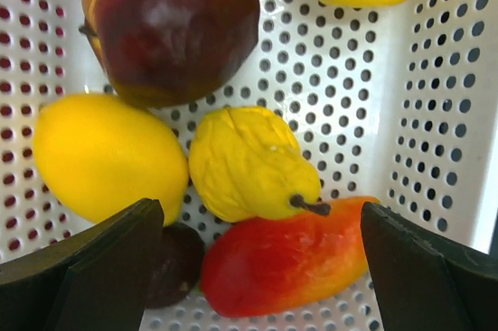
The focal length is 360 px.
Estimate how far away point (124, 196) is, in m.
0.17
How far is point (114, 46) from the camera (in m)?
0.15
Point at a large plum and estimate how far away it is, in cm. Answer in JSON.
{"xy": [168, 24], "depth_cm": 14.9}
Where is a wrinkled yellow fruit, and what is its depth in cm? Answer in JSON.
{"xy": [249, 164], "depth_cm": 16.2}
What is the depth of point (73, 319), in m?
0.08
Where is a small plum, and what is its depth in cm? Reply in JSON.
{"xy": [177, 263], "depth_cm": 19.4}
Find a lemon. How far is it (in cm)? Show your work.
Location: (109, 160)
Endpoints: (34, 156), (186, 161)
Size in the image = √((186 - 34)² + (161 - 156)²) = 152 px
Real size ≈ 7.2 cm
Distance = focal length · real size / size in the image = 360 · 7.2 / 152 = 17.1 cm
